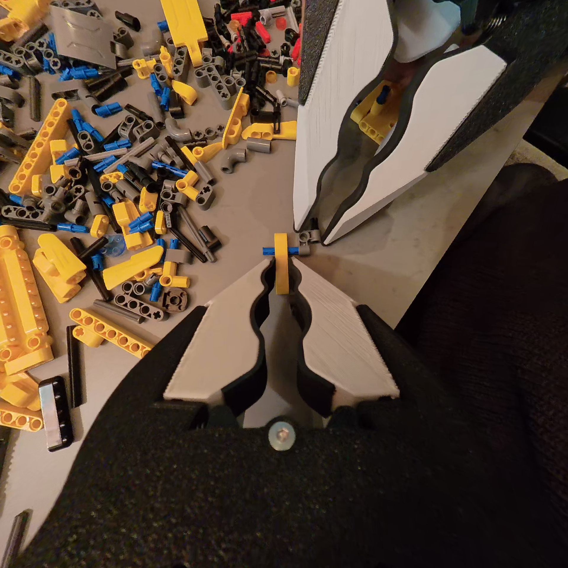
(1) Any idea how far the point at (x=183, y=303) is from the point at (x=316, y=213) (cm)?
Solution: 10.5 cm
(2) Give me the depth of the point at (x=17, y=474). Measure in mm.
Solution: 134 mm
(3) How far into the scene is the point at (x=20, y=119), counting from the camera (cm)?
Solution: 16.6 cm
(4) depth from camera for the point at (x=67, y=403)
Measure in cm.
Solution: 13.9 cm
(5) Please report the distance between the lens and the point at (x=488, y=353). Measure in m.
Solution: 0.168 m
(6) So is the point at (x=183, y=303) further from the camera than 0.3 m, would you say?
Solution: Nope
